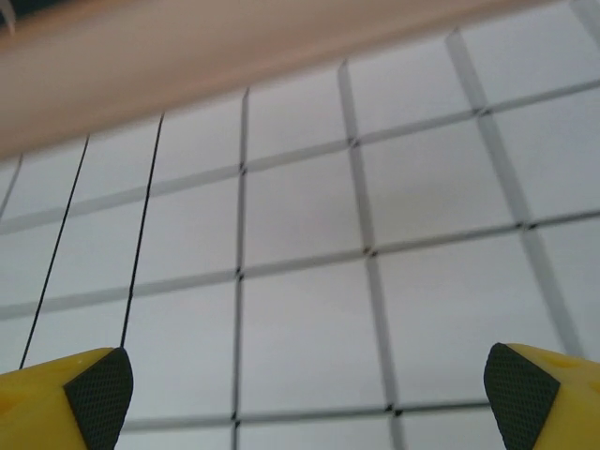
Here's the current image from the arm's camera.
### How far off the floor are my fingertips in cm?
14.8 centimetres.

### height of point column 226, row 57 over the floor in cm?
2.0 centimetres.

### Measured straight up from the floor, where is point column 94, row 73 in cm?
4.8 centimetres.

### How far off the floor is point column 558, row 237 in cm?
0.0 centimetres.

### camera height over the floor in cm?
24.2 centimetres.

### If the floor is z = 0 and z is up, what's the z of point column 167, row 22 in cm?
7.1 centimetres.

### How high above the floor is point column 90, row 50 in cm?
7.2 centimetres.

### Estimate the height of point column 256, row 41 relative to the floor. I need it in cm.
2.6 centimetres.

